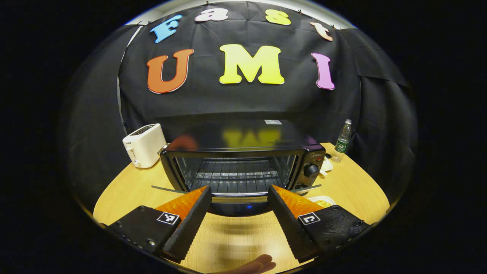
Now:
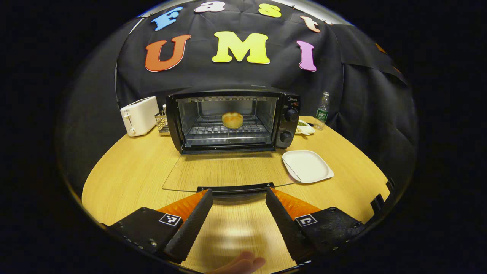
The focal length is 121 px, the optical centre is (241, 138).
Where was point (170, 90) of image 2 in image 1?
[176, 116]
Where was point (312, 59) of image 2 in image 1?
[330, 75]
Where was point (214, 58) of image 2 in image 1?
[221, 79]
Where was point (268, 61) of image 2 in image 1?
[282, 81]
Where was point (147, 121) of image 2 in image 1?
[151, 154]
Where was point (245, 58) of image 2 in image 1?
[257, 78]
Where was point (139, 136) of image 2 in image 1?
[145, 168]
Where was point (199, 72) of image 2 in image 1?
[205, 96]
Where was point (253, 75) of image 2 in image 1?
[267, 99]
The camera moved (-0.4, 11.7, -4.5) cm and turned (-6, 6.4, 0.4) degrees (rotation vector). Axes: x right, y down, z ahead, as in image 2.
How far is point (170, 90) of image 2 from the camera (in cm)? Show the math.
In image 1: (176, 116)
Lens distortion: too large to triangulate
Estimated depth ≈ 53.2 cm
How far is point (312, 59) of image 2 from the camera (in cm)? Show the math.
In image 1: (330, 75)
Lens distortion: too large to triangulate
Estimated depth ≈ 55.4 cm
